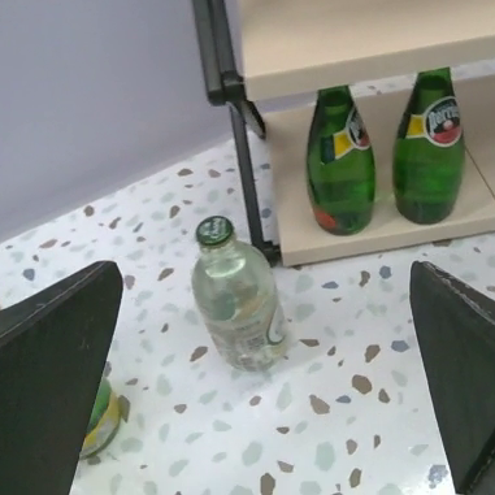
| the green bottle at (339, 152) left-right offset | right 5.2 cm |
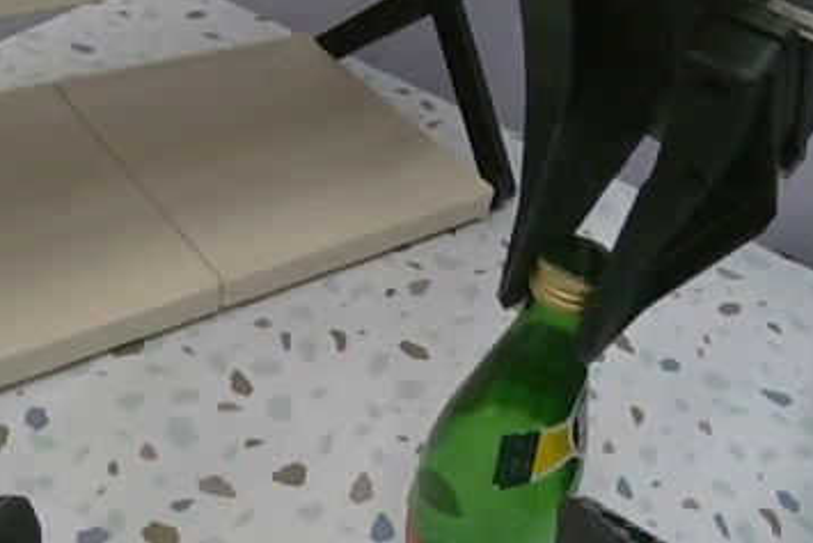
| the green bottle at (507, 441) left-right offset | right 7.2 cm |
